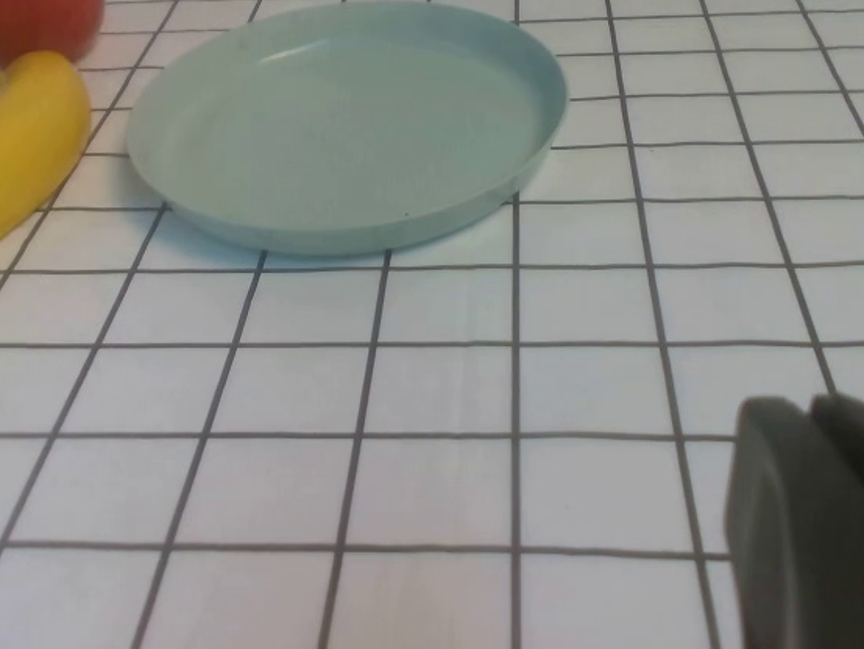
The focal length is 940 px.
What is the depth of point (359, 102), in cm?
43.4
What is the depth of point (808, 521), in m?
0.081
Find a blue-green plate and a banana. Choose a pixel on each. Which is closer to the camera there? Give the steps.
Blue-green plate: pixel (342, 127), depth ≈ 41.9 cm
Banana: pixel (19, 142), depth ≈ 37.0 cm
Comparison: 37.0 < 41.9
Closer: banana
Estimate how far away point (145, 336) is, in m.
0.328
